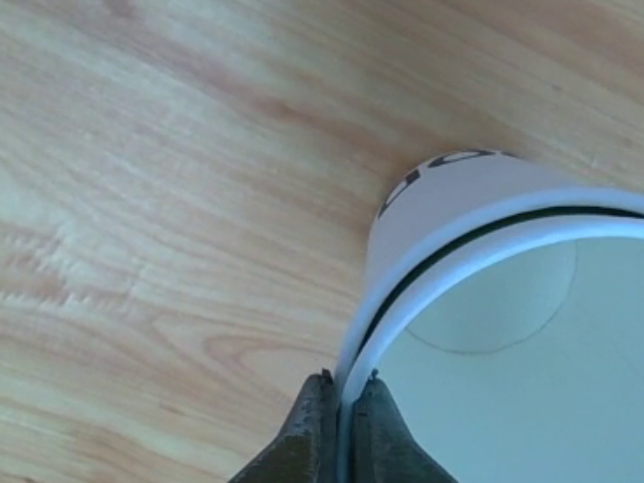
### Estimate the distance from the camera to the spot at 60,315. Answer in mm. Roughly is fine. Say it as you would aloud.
two hundred fifty-seven millimetres

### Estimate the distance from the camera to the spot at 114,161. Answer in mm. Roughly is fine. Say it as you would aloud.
two hundred forty-one millimetres

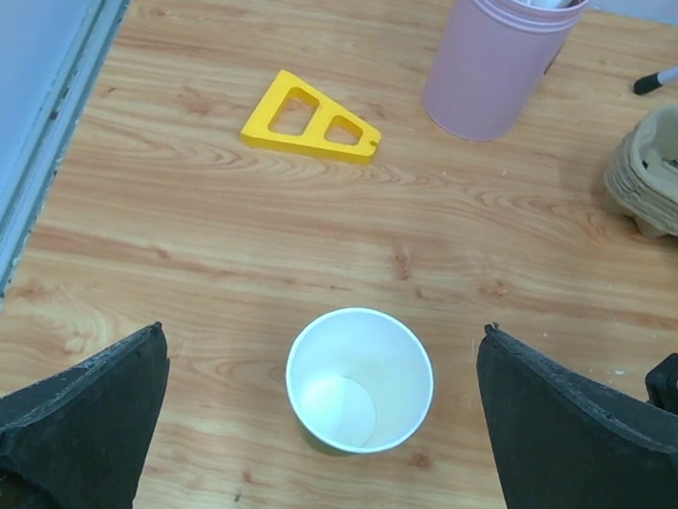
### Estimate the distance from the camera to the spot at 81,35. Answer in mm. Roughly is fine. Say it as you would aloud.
five hundred ninety millimetres

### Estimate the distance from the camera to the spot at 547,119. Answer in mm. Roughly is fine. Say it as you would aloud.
six hundred four millimetres

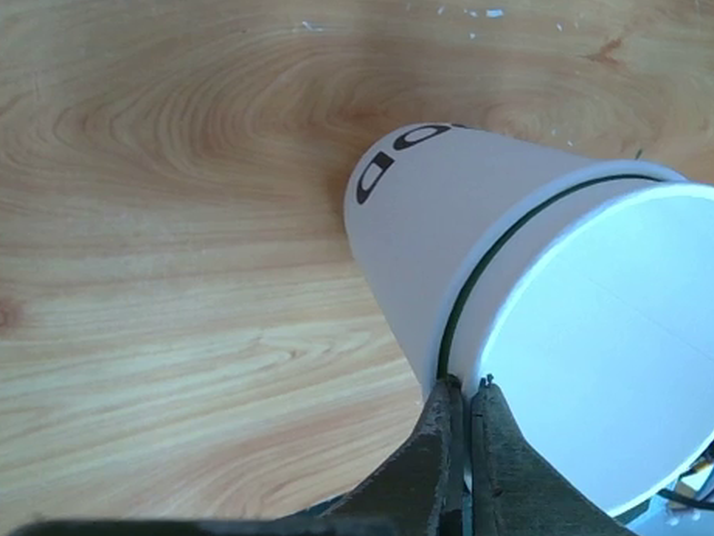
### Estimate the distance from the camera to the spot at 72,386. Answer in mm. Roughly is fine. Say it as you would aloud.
two hundred twenty-four millimetres

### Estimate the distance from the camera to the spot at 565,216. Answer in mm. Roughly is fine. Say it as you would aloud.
one hundred thirty millimetres

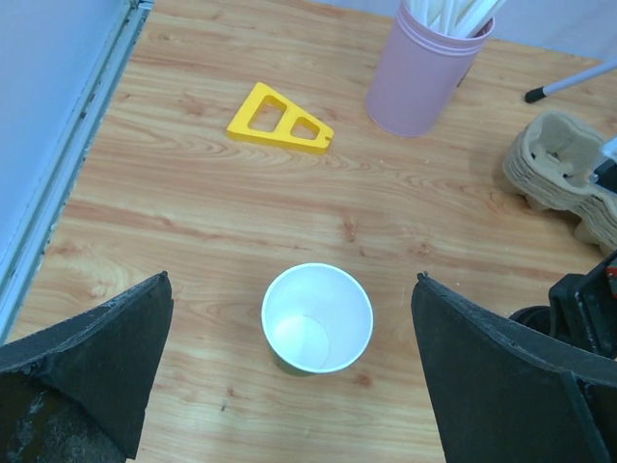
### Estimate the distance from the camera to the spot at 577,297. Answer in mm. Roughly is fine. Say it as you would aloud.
two hundred twenty-eight millimetres

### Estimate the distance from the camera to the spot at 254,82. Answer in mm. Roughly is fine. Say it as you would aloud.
five hundred eighty-four millimetres

